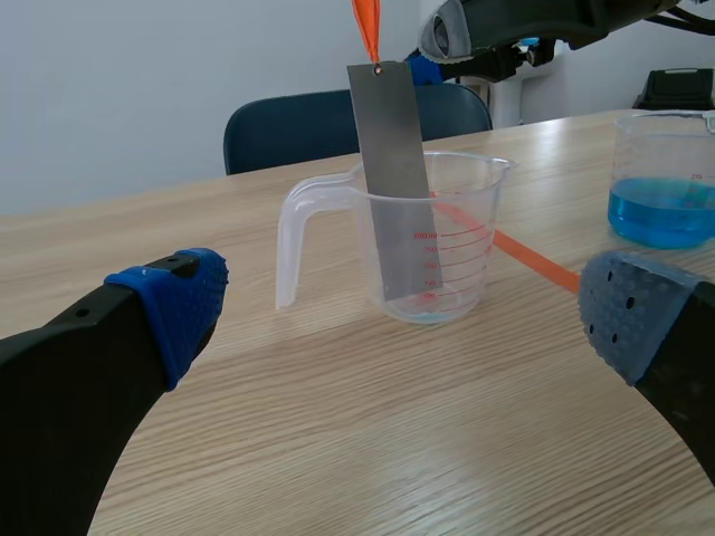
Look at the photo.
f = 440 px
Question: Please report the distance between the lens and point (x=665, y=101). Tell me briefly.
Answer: Its depth is about 6.6 ft.

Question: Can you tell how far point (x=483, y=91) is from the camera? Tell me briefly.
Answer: Point (x=483, y=91) sits about 8.3 ft away.

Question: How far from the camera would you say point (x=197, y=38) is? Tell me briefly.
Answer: Depth: 4.4 ft.

